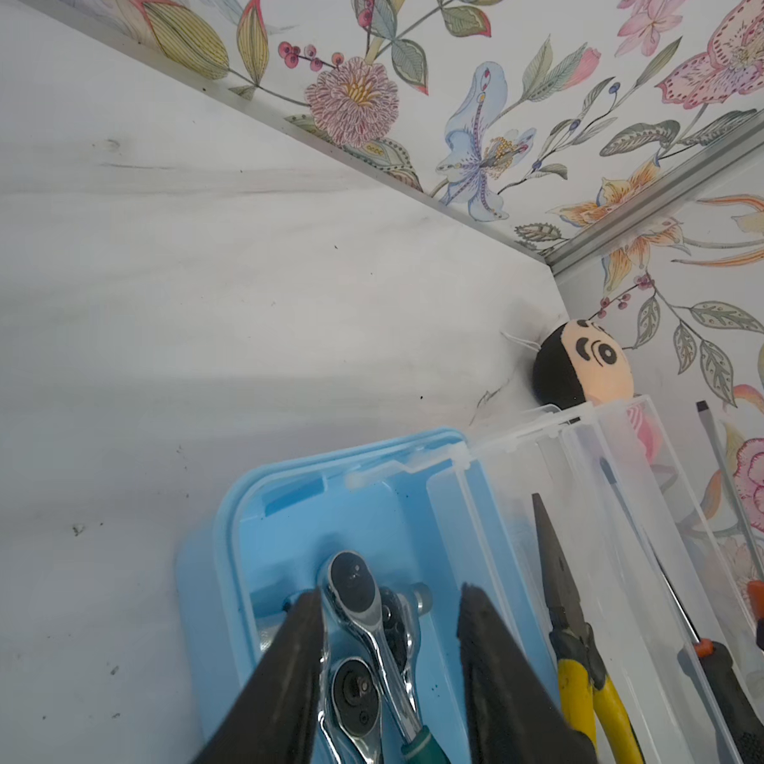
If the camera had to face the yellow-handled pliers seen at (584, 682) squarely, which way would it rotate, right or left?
right
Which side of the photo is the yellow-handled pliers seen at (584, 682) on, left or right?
right
